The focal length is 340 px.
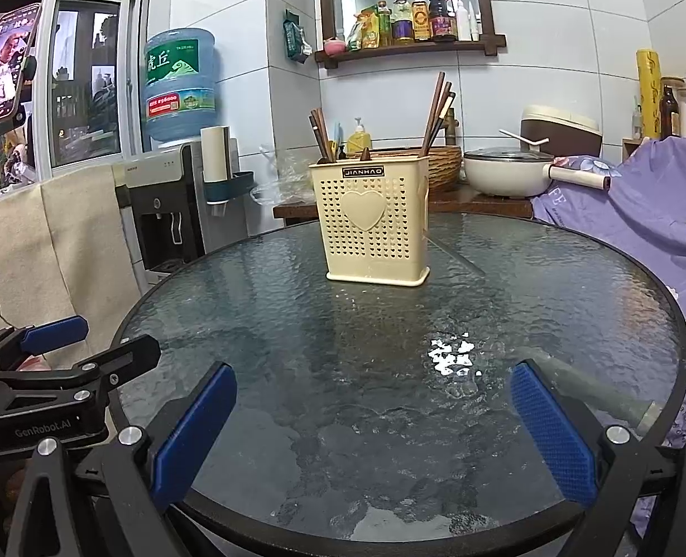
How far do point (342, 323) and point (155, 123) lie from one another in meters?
1.00

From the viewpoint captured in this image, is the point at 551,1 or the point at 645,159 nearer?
the point at 645,159

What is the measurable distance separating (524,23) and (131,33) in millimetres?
1539

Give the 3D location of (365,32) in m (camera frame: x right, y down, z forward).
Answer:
(0.069, -0.956, 1.087)

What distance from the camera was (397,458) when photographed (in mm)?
193

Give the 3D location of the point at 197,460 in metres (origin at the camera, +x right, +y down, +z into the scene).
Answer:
(-0.044, 0.053, 0.084)

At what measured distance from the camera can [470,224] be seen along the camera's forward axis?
66.7 cm

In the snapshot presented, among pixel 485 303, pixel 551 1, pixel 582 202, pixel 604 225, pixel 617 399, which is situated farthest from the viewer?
pixel 551 1

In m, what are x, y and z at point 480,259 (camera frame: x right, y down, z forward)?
(0.206, -0.027, 0.485)

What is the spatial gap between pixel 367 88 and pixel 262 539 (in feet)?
4.79

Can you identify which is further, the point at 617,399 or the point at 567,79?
the point at 567,79

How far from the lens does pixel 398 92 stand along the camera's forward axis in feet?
4.02

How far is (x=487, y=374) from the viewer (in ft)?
0.83

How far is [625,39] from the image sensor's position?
75.9 centimetres

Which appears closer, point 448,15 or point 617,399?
point 617,399

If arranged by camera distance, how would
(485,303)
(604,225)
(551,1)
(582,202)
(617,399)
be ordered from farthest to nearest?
(551,1)
(582,202)
(604,225)
(485,303)
(617,399)

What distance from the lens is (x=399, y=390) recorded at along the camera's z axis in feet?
0.83

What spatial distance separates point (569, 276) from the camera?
0.39m

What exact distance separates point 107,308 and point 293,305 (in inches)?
38.07

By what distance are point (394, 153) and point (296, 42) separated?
59.1 cm

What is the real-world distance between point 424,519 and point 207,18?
4.886 ft

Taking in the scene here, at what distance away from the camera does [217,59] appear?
1.01m

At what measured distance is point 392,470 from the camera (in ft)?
0.61
